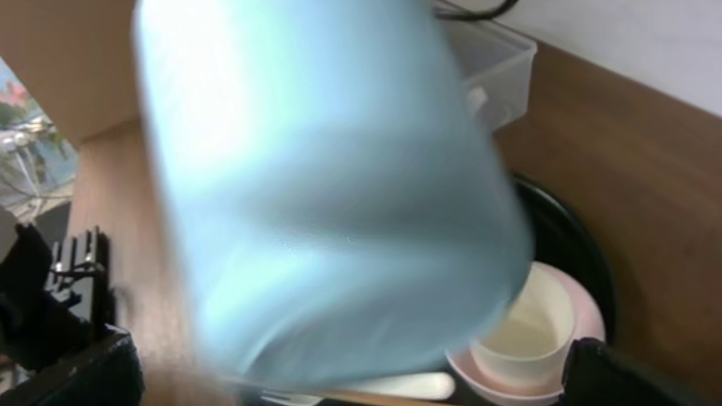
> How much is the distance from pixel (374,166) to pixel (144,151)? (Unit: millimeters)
821
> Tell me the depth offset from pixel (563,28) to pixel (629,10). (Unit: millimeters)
-115
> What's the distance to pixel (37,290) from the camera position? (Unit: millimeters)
407
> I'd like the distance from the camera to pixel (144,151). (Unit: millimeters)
790
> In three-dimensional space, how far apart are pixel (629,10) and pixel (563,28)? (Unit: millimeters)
122
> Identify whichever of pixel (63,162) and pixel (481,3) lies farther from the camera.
pixel (63,162)
